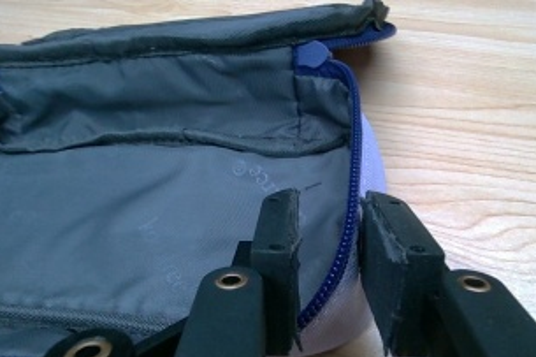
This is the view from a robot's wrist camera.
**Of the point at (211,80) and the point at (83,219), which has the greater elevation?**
The point at (211,80).

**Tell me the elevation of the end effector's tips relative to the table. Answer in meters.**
0.030 metres.

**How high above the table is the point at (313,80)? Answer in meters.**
0.022 metres.

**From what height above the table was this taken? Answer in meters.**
0.124 metres.

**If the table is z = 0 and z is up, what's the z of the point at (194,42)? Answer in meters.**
0.037 metres.

